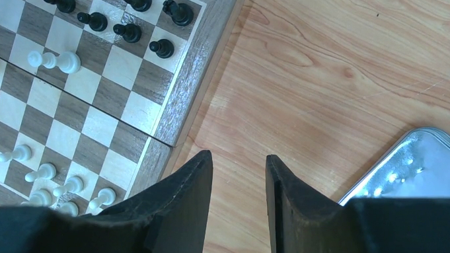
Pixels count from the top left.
How far ahead of the fingertips is the board at (28, 113), measured along the gripper's pointing direction?
Depth-wise, along the approach, the board at (28, 113) lies in front of the fingers by 0.095 m.
Does the TCP fall short of the round-headed black pawn at (163, 46) after 0.05 m along its heading? (Y/N)
Y
How much left-right adjustment before the fingers are lined up with the board at (28, 113)?
I need to move sideways to line up with the board at (28, 113), and the move is 0.203 m left.
sideways move needed to align with the round-headed black pawn at (163, 46)?
I need to move sideways to line up with the round-headed black pawn at (163, 46), and the move is 0.064 m left.
